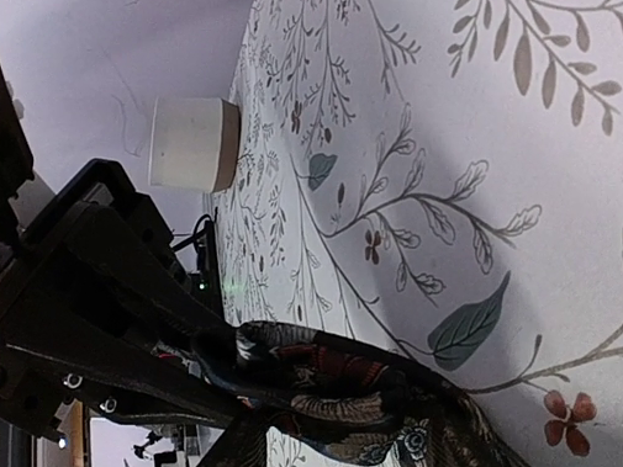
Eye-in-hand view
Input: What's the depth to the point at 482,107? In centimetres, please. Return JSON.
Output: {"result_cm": 9.1}
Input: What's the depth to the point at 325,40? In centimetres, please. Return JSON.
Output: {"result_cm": 18.8}
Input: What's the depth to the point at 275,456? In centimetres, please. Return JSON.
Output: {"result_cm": 24.9}
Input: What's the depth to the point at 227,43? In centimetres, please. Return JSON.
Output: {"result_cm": 47.0}
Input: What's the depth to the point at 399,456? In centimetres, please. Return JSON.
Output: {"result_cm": 11.9}
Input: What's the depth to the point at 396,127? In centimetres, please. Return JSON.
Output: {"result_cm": 12.8}
